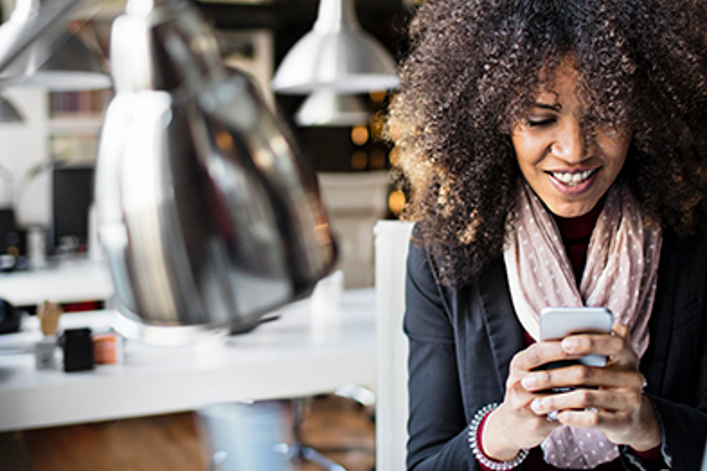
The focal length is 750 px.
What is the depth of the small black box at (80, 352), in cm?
190.5
